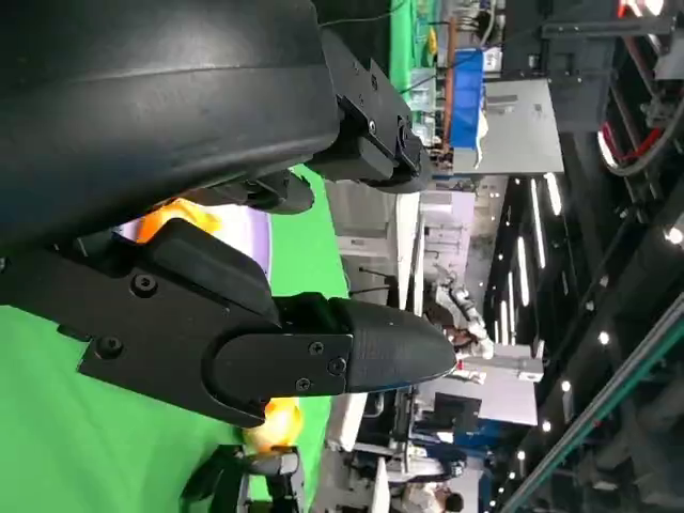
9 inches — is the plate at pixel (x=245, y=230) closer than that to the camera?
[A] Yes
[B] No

[B] No

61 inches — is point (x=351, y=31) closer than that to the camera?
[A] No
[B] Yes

[B] Yes

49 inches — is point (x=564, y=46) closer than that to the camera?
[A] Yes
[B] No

[B] No

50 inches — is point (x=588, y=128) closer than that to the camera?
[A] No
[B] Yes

[A] No

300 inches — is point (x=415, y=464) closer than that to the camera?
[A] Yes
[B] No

[A] Yes

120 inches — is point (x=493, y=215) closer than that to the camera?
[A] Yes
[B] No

[B] No

